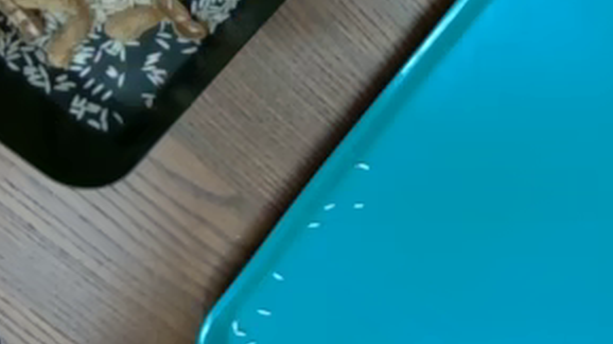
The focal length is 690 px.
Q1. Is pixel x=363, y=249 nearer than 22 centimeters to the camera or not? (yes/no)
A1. No.

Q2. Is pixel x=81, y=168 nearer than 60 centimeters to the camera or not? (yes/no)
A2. Yes.

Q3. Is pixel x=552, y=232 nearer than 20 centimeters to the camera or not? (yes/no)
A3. No.

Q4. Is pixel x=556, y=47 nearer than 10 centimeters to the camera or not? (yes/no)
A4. No.

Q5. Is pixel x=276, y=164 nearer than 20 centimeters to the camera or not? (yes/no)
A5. No.

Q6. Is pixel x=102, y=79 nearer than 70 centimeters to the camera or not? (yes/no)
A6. Yes.

